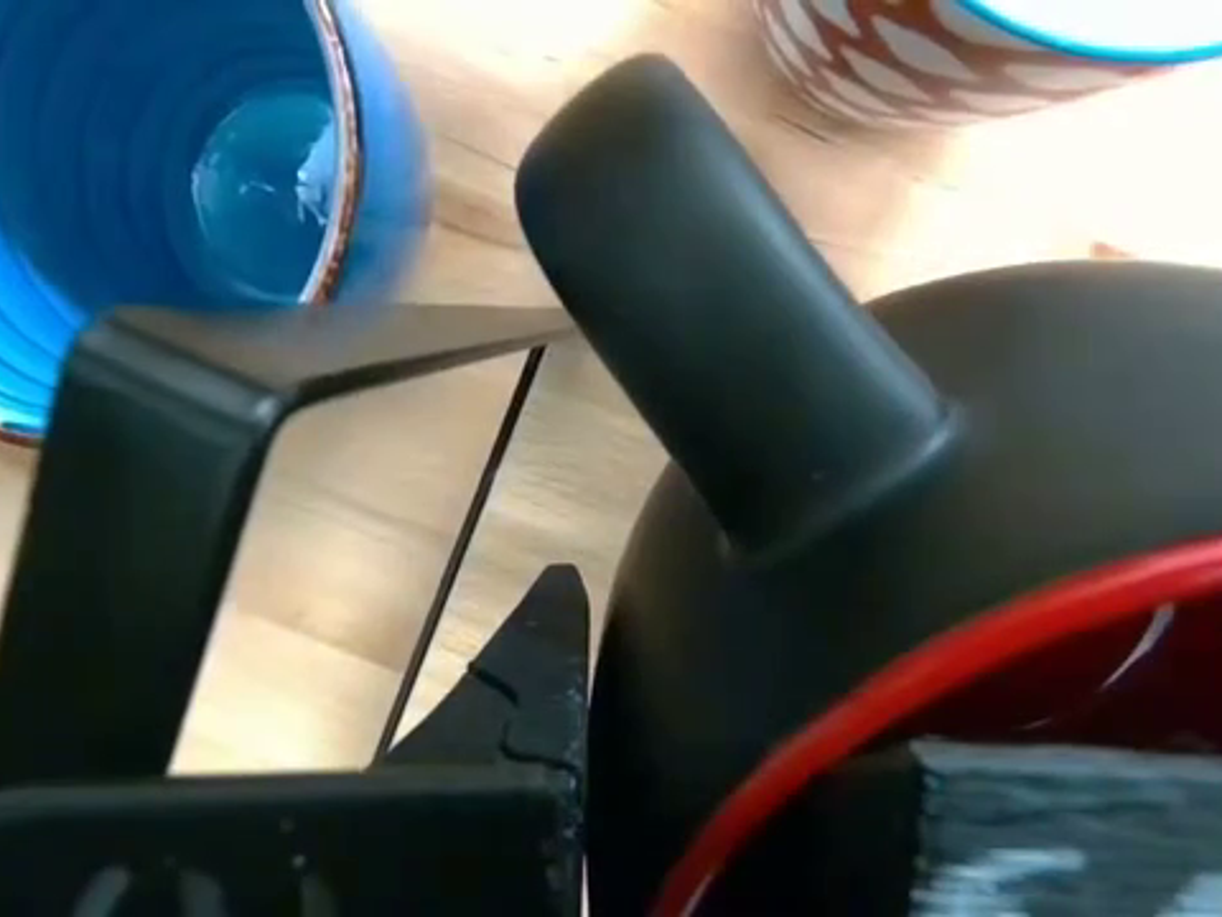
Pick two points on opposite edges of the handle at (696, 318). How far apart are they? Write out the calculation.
Physical span ≈ 2.0 cm
Edge pixels: (613, 377), (809, 239)
Apparent span = √((809 - 613)² + (377 - 239)²) = 240 px
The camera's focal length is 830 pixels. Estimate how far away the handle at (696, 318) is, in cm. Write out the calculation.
Distance from the camera = focal length · physical span / apparent span = 830 · 2.0 / 240 = 6.9 cm
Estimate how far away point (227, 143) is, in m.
0.211
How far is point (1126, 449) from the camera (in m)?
0.061
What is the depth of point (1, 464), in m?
0.238
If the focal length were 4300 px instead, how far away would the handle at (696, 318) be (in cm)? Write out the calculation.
Distance from the camera = focal length · physical span / apparent span = 4300 · 2.0 / 240 = 35.8 cm
